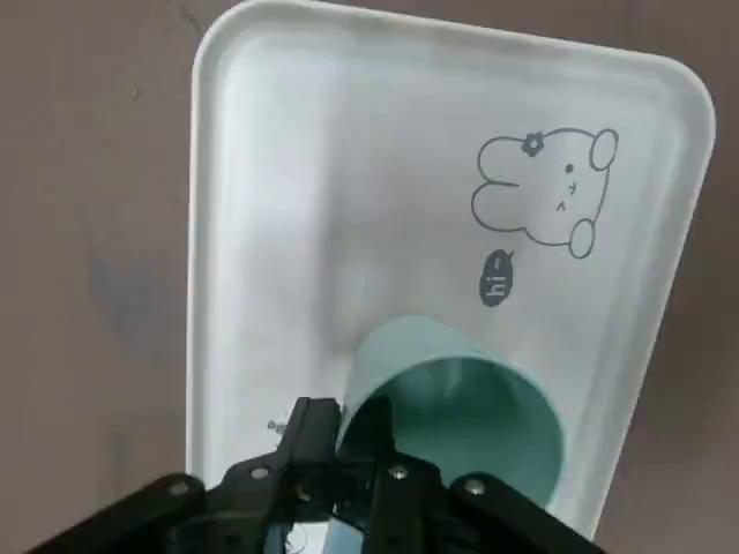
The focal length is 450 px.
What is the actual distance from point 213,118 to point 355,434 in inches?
5.56

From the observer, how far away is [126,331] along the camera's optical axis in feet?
0.698

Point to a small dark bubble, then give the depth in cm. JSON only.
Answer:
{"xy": [497, 278], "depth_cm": 21.5}

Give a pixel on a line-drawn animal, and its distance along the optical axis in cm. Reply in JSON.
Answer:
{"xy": [543, 191], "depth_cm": 20.5}

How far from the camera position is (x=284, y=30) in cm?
17.9

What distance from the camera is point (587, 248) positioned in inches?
8.39

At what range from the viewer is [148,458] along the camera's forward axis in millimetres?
232

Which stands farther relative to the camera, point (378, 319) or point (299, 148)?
point (378, 319)

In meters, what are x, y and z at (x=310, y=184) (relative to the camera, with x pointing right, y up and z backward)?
(-0.028, 0.043, -0.198)

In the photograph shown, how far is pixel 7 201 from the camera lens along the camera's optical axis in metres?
0.194

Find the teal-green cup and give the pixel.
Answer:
(404, 342)

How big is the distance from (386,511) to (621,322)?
7.24 inches

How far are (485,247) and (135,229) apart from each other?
0.526ft

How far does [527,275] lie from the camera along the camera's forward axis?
0.706ft

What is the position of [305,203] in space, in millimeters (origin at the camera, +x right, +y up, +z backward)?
(-30, 35, -200)

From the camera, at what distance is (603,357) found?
0.228 m

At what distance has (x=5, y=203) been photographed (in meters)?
0.194

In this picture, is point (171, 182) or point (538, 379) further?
point (538, 379)

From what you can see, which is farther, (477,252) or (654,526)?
(654,526)

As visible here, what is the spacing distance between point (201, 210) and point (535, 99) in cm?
15.4
